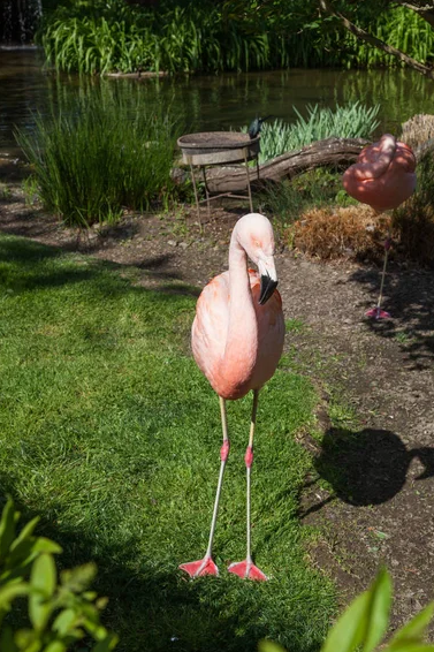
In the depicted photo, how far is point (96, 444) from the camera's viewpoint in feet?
14.0

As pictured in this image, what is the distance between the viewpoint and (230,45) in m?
19.2

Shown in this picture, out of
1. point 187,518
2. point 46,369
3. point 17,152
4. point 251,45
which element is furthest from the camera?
point 251,45

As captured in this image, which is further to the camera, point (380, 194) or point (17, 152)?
point (17, 152)

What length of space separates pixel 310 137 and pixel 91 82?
9.02 meters

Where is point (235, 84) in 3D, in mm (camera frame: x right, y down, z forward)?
(414, -5418, 17757)

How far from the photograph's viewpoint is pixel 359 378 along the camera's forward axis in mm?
5454

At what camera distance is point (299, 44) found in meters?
19.5

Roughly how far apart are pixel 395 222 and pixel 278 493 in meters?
4.25

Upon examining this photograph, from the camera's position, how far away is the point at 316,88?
17.1m

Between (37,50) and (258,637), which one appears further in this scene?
(37,50)

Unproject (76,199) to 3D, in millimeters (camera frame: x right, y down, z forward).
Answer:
(-1496, -1343, 8431)

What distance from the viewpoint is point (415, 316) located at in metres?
6.51

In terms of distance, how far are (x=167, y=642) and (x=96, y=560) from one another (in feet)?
1.79

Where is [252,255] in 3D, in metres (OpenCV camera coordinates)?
(0.14, -0.28, 3.13)

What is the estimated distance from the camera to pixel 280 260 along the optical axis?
7.65m

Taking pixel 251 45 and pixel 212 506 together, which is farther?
pixel 251 45

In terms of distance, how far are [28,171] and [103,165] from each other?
2950 millimetres

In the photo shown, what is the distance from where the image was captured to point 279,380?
518 centimetres

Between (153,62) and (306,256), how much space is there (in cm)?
1231

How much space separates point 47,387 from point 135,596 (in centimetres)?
181

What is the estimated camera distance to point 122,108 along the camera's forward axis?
890 centimetres

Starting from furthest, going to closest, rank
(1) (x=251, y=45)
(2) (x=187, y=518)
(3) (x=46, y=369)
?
1. (1) (x=251, y=45)
2. (3) (x=46, y=369)
3. (2) (x=187, y=518)
